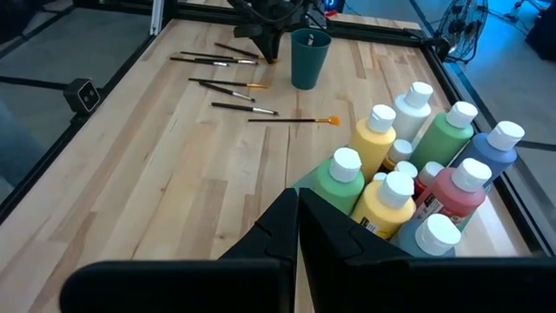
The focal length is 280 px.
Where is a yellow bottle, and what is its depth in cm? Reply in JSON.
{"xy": [385, 207], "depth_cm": 26.1}
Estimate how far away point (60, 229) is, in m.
0.360
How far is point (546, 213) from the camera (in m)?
1.510
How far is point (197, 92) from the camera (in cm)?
57.8
